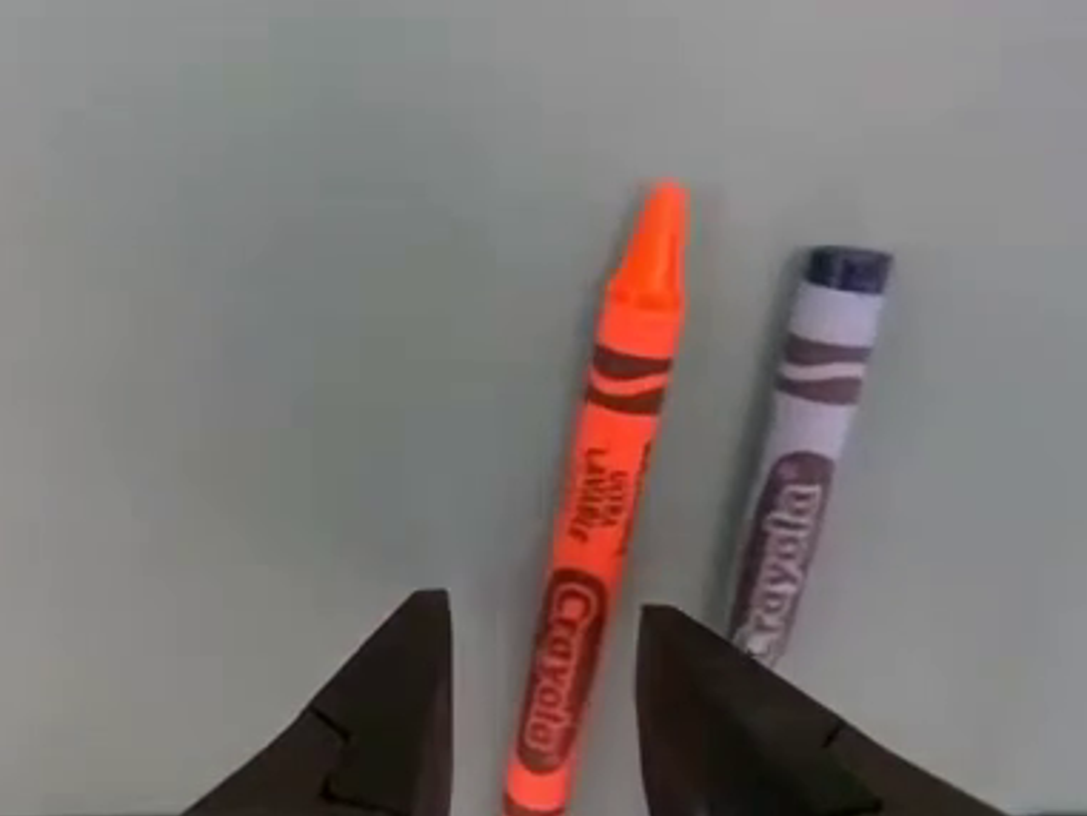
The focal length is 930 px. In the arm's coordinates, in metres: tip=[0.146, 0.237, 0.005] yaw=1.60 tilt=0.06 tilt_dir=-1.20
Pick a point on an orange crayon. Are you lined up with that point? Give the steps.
Orange crayon: pixel (600, 486)
Spot straight below the gripper: (553, 629)
Error right in the image: about 0.005 m
Error up in the image: about 0.020 m
Image right, in the arm's axes = (cos(yaw), sin(yaw)) = (cos(1.60), sin(1.60)) = (-0.029, 1.000)
Image up, in the arm's axes = (-sin(yaw), cos(yaw)) = (-1.000, -0.029)
Move = error right * image right + error up * image up = 0.005 * (-0.029, 1.000) + 0.020 * (-1.000, -0.029) = (-0.020, 0.004) m
Goal = tip + move = (0.146, 0.237) + (-0.020, 0.004) = (0.126, 0.241) m
Length of the move = sqrt((-0.020)^2 + 0.004^2) = 0.02040 m
Lined up (within 0.02 m)? 0.02040 >= 0.02, so no
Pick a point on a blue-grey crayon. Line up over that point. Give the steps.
Blue-grey crayon: pixel (791, 500)
Spot straight below the gripper: (553, 629)
Error right in the image: about 0.026 m
Error up in the image: about 0.019 m
Image right, in the arm's axes = (cos(yaw), sin(yaw)) = (cos(1.60), sin(1.60)) = (-0.029, 1.000)
Image up, in the arm's axes = (-sin(yaw), cos(yaw)) = (-1.000, -0.029)
Move = error right * image right + error up * image up = 0.026 * (-0.029, 1.000) + 0.019 * (-1.000, -0.029) = (-0.020, 0.025) m
Goal = tip + move = (0.146, 0.237) + (-0.020, 0.025) = (0.126, 0.262) m
Length of the move = sqrt((-0.020)^2 + 0.025^2) = 0.032 m
Lined up before moving (within 0.02 m)? 0.032 >= 0.02, so no
